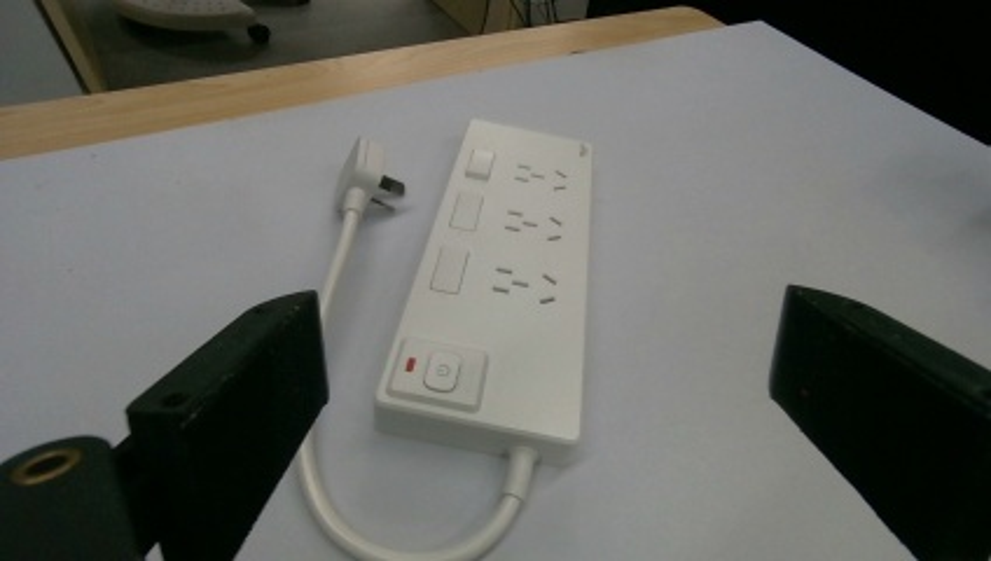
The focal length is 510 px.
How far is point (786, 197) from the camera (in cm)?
37.6
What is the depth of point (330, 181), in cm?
31.9
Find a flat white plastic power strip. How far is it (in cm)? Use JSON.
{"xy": [501, 281], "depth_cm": 25.1}
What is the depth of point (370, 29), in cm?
181.0
